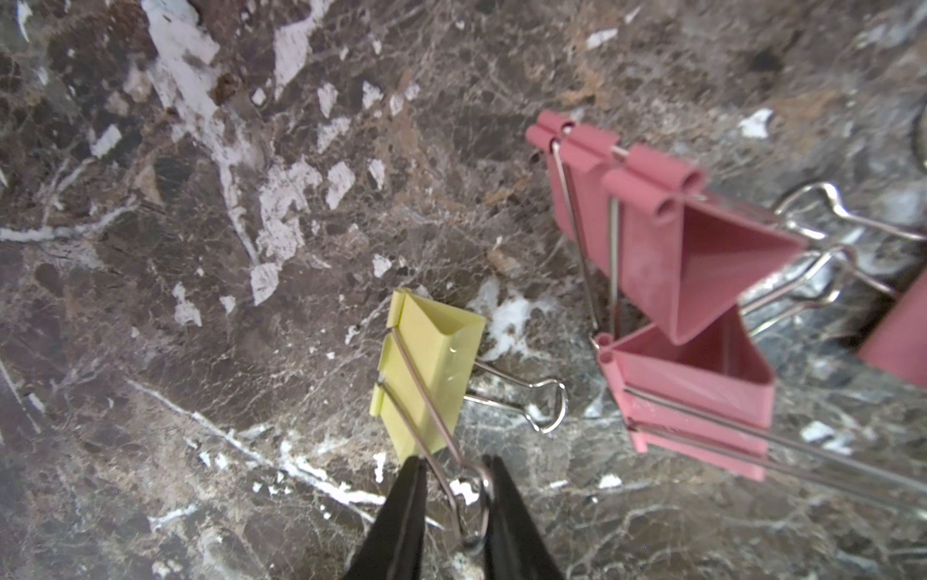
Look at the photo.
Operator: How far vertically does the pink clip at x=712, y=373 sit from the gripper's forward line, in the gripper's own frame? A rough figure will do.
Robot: up 42 millimetres
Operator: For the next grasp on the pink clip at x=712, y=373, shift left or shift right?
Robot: right
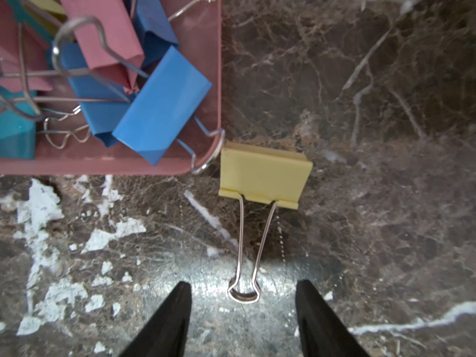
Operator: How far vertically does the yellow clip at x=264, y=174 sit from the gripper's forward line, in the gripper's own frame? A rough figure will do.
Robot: up 39 millimetres
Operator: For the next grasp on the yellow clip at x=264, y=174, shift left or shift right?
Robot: right
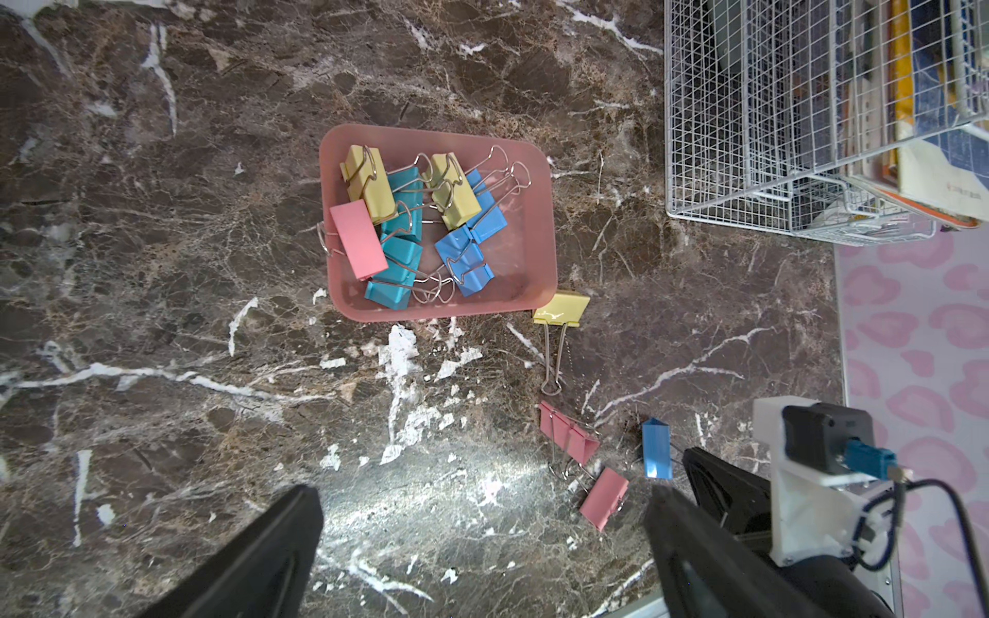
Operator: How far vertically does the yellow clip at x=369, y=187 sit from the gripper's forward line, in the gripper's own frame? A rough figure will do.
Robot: up 47 millimetres
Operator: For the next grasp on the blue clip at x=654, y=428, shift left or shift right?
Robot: right
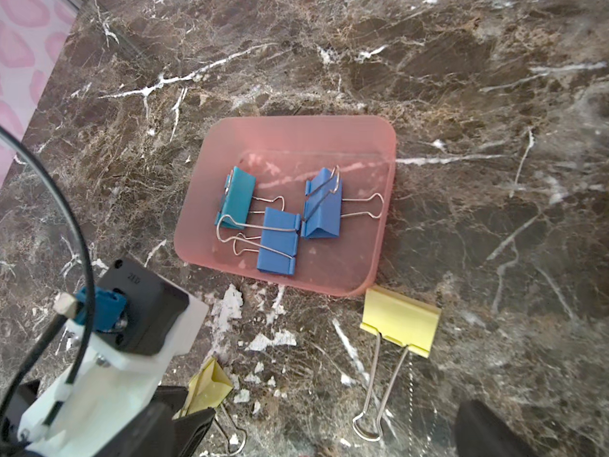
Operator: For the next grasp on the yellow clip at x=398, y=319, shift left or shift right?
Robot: right
